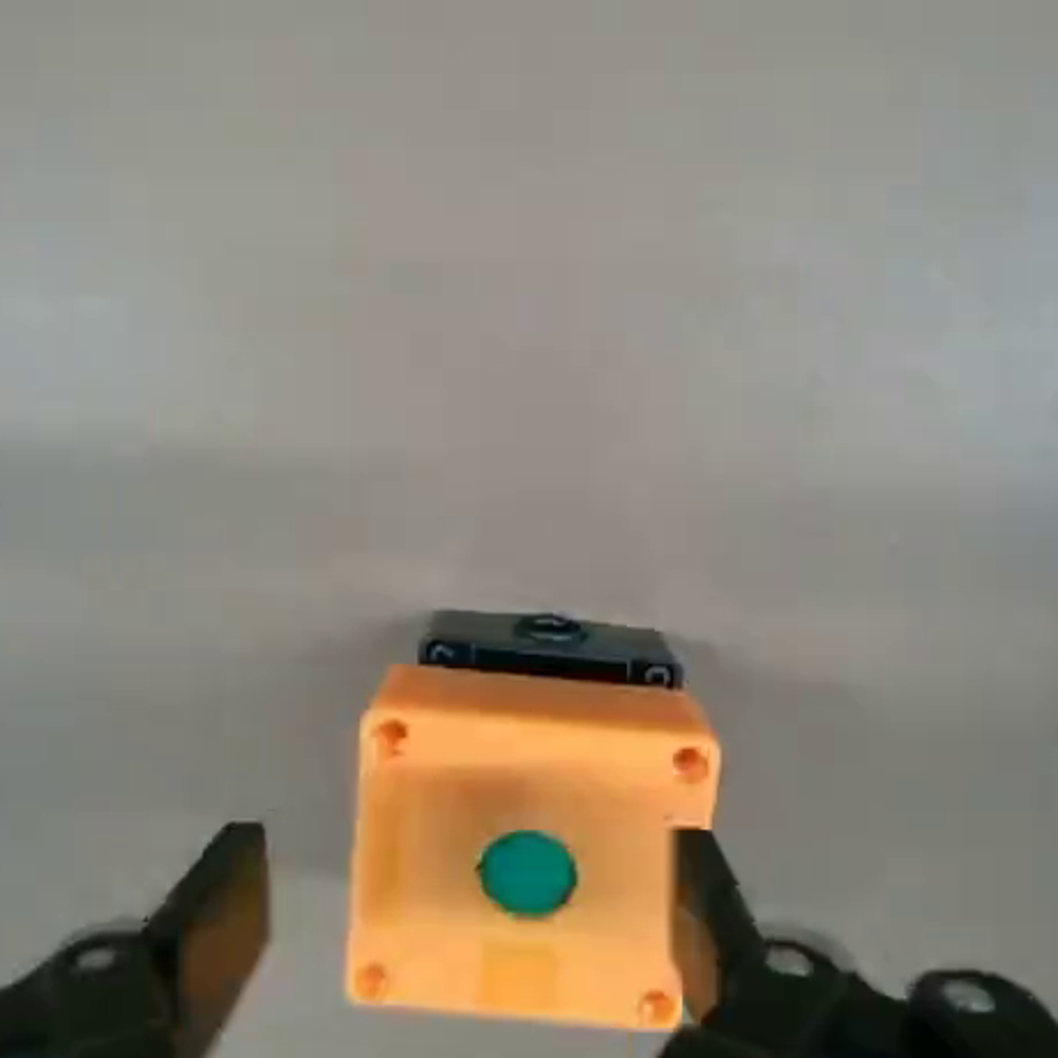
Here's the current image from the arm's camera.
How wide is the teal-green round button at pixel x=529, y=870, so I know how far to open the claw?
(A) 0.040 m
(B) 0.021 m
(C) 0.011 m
B
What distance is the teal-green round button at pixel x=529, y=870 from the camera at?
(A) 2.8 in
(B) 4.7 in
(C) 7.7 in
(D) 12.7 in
C
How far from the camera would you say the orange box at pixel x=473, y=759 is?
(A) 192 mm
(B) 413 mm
A
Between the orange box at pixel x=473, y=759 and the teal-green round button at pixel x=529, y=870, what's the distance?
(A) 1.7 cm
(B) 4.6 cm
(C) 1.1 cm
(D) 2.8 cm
D
